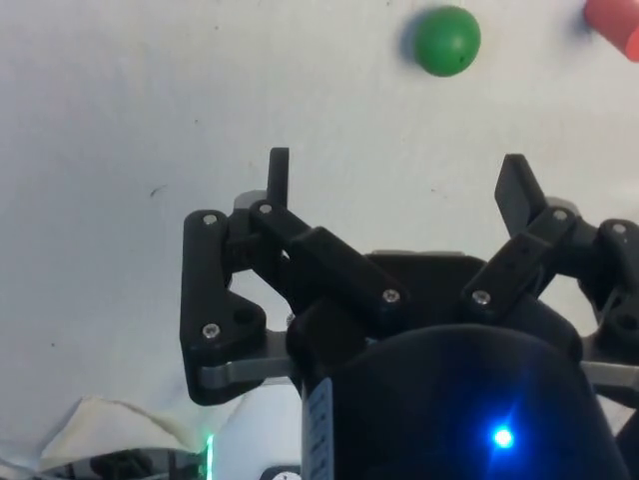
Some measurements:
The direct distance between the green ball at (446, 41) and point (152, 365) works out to 16.7in.
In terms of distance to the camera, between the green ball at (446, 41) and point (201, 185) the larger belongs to point (201, 185).
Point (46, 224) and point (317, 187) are 8.7in apart.
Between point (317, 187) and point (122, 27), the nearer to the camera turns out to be point (122, 27).
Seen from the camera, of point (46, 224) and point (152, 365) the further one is point (152, 365).
